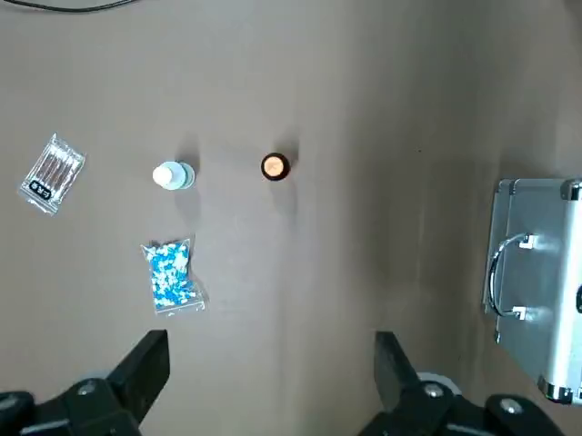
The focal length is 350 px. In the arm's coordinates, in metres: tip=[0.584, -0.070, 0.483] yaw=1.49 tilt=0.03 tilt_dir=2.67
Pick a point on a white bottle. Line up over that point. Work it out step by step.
White bottle: pixel (173, 176)
Where the gripper would land: (289, 224)
Offset right in the image ≈ -0.178 m
Offset up in the image ≈ 0.083 m
Image right, in the arm's axes = (cos(yaw), sin(yaw)) = (cos(1.49), sin(1.49)) = (0.081, 0.997)
Image up, in the arm's axes = (-sin(yaw), cos(yaw)) = (-0.997, 0.081)
Move = offset right · image right + offset up · image up = -0.178 · (0.081, 0.997) + 0.083 · (-0.997, 0.081) = (-0.097, -0.171) m
New position = tip + move = (0.584, -0.070) + (-0.097, -0.171) = (0.487, -0.241) m
Distance to move = √((-0.097)² + (-0.171)²) = 0.197 m
Lined up already (within 0.02 m)? 0.197 ≥ 0.02, so no
